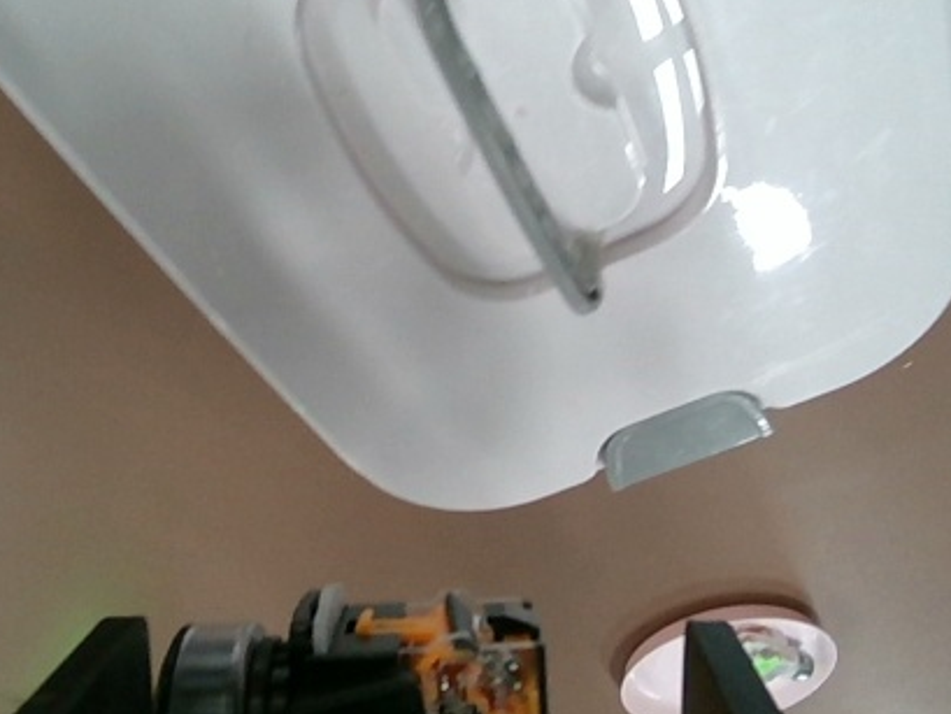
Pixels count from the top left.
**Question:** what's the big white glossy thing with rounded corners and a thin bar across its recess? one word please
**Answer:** lid

**Question:** Test item: indicate whether the spot at (x=480, y=705) is located left or right of the gripper.
**Answer:** right

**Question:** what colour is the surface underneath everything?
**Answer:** brown

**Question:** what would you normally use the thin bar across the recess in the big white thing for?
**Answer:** as a handle for lifting

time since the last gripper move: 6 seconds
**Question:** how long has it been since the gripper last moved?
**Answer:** it's been 6 seconds since the gripper last moved.

